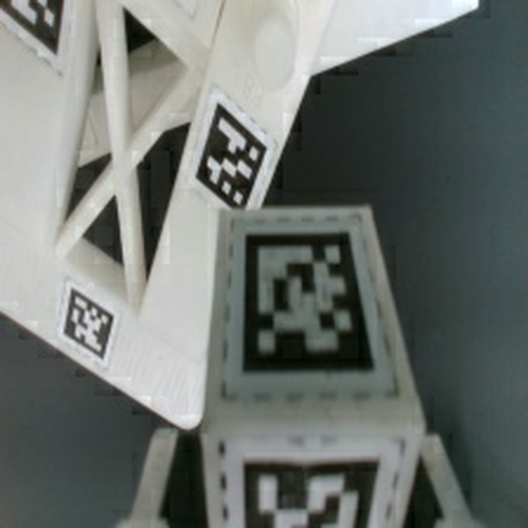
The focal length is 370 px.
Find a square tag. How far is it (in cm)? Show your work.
Position in the image: (232, 161)
Endpoints: (199, 144), (268, 158)
Size in pixels = √((268 - 199)² + (158 - 144)²) = 70 px
Actual size ≈ 2.6 cm
Distance = focal length × actual size / size in pixels = 370 × 2.6 / 70 = 13.7 cm
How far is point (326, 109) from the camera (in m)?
0.23
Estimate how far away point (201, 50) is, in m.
0.13
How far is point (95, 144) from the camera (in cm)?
21.8
